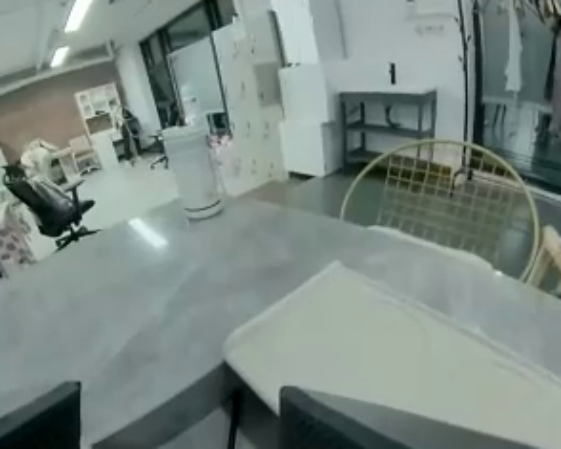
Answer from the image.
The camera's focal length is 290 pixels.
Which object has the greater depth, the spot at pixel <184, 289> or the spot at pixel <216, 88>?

The spot at pixel <216, 88>

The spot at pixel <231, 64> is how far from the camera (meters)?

Around 2.96m

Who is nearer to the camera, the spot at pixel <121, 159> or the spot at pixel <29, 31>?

The spot at pixel <29, 31>

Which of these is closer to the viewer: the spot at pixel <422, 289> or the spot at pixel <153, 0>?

The spot at pixel <422, 289>

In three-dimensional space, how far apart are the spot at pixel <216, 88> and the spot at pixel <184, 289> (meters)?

Around 4.56m

